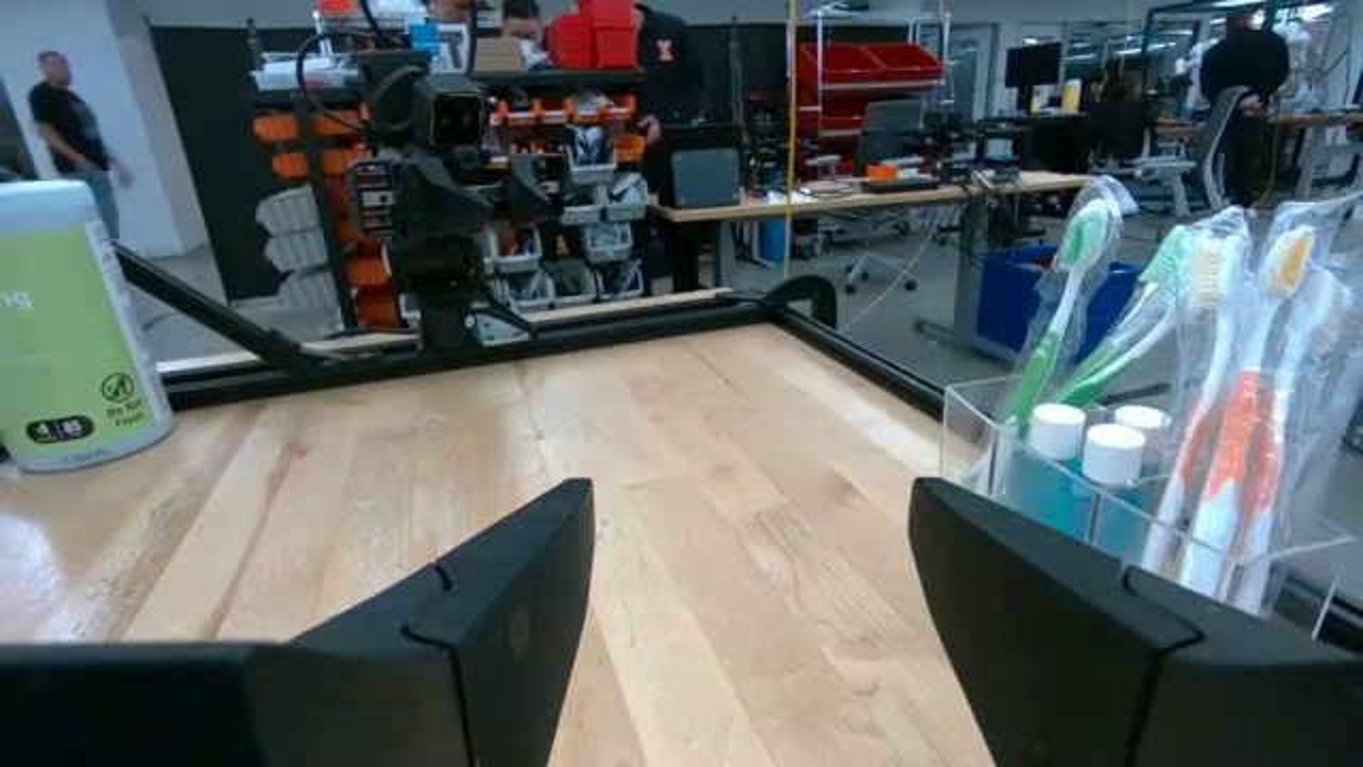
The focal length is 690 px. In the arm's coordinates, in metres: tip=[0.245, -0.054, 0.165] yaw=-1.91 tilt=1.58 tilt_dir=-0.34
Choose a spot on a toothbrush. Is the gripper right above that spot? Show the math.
Toothbrush: pixel (1285, 263)
Going straight down, the gripper lands: below the image
Gap right in the image ~ 0.243 m
Gap up in the image ~ 0.192 m
Image right, in the arm's axes = (cos(yaw), sin(yaw)) = (cos(-1.91), sin(-1.91)) = (-0.333, -0.943)
Image up, in the arm's axes = (-sin(yaw), cos(yaw)) = (0.943, -0.333)
Move = gap right * image right + gap up * image up = 0.243 * (-0.333, -0.943) + 0.192 * (0.943, -0.333) = (0.100, -0.293) m
Target = tip + move = (0.245, -0.054) + (0.100, -0.293) = (0.345, -0.347) m
Distance to move = sqrt(0.100**2 + (-0.293)**2) = 0.310 m
Lined up (within 0.02 m)? 0.310 >= 0.02, so no
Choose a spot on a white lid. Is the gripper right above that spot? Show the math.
White lid: pixel (1114, 446)
Going straight down, the gripper lands: below the image
Gap right in the image ~ 0.168 m
Gap up in the image ~ 0.169 m
Image right, in the arm's axes = (cos(yaw), sin(yaw)) = (cos(-1.91), sin(-1.91)) = (-0.333, -0.943)
Image up, in the arm's axes = (-sin(yaw), cos(yaw)) = (0.943, -0.333)
Move = gap right * image right + gap up * image up = 0.168 * (-0.333, -0.943) + 0.169 * (0.943, -0.333) = (0.103, -0.215) m
Target = tip + move = (0.245, -0.054) + (0.103, -0.215) = (0.348, -0.269) m
Distance to move = sqrt(0.103**2 + (-0.215)**2) = 0.238 m
Lined up (within 0.02 m)? 0.238 >= 0.02, so no
